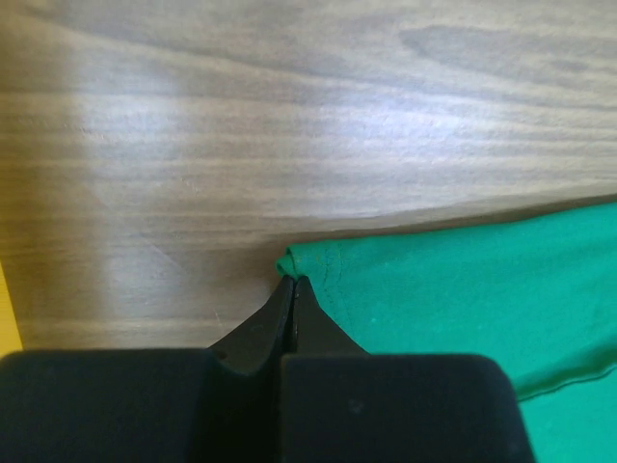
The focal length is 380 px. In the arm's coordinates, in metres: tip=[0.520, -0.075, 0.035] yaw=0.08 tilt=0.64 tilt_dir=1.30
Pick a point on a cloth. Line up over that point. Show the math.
Cloth: at (519, 293)
Going straight down, the gripper lands at: (293, 272)
Error right in the image ~ 0.117 m
Error up in the image ~ -0.025 m
Image right, in the arm's axes = (cos(yaw), sin(yaw)) = (cos(0.08), sin(0.08)) = (0.997, 0.080)
Image up, in the arm's axes = (-sin(yaw), cos(yaw)) = (-0.080, 0.997)
Move = error right * image right + error up * image up = 0.117 * (0.997, 0.080) + (-0.025) * (-0.080, 0.997) = (0.119, -0.016) m
Goal = tip + move = (0.520, -0.075) + (0.119, -0.016) = (0.639, -0.091) m
Distance to move = sqrt(0.119**2 + (-0.016)**2) = 0.120 m
Already lined up (within 0.02 m)? 0.120 >= 0.02, so no
